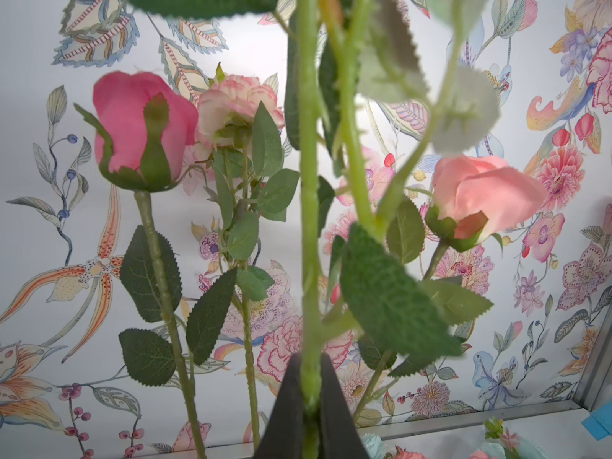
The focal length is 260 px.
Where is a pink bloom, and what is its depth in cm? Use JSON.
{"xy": [560, 174], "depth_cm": 48.6}
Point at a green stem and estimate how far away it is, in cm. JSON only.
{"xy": [163, 285], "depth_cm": 14.9}
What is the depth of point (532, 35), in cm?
40.7
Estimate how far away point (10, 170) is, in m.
0.281
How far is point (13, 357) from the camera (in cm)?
33.1
